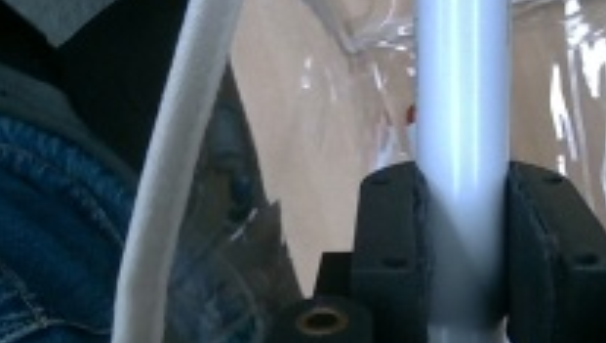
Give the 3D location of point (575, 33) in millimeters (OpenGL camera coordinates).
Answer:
(129, 66, -286)

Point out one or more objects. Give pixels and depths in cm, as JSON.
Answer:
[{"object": "blue-capped marker", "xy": [461, 95], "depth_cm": 8.9}]

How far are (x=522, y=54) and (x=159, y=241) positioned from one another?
9.03 inches

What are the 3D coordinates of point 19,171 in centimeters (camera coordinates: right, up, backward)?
(-15.8, 0.0, -38.9)

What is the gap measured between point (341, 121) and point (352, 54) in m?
0.034

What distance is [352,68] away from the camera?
1.024ft

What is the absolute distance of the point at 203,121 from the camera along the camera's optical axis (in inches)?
4.47

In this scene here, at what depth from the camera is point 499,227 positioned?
0.092m

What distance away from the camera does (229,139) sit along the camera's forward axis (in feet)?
1.225

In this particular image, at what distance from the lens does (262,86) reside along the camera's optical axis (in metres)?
0.323

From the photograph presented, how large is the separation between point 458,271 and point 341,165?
218 millimetres

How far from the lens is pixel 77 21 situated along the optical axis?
3.500ft

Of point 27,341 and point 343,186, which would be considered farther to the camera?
point 343,186

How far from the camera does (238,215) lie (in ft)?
1.224

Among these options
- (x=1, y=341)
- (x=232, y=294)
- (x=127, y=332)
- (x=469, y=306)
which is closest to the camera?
(x=469, y=306)

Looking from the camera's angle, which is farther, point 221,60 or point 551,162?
point 551,162

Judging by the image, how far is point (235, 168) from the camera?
0.373 m
